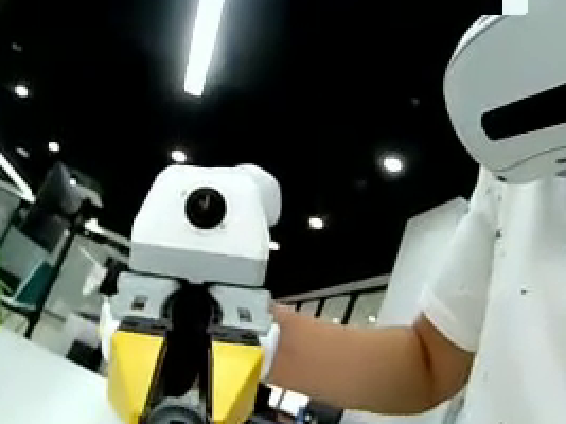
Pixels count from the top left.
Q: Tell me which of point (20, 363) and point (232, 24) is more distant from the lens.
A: point (232, 24)
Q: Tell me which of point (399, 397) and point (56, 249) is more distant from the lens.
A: point (56, 249)
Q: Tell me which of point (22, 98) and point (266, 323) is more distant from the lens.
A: point (22, 98)
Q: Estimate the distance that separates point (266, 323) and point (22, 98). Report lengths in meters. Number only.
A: 4.99
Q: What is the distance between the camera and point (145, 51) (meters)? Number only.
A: 3.17
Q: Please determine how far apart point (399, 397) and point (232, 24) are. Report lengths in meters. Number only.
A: 2.69
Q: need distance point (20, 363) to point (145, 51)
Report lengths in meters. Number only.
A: 2.68
